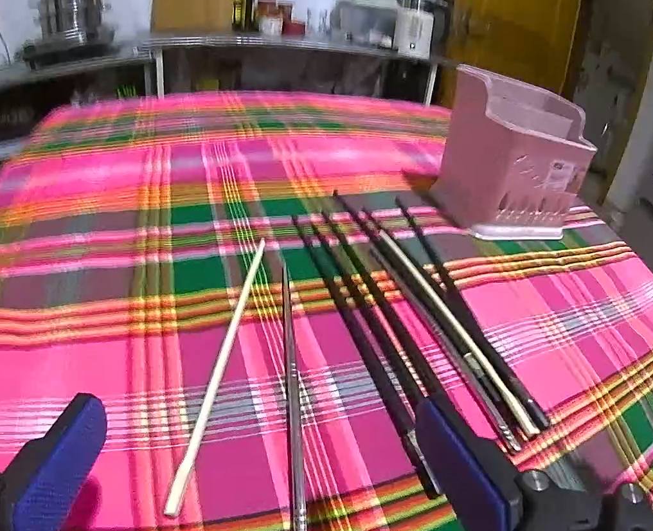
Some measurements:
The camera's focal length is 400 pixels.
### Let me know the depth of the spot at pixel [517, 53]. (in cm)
152.7 cm

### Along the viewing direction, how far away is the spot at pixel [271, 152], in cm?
42.3 cm

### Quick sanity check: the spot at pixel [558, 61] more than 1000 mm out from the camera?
Yes

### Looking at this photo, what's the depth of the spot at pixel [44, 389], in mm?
165 mm

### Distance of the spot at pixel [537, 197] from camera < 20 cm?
No

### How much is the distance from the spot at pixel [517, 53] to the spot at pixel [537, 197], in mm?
1671 mm

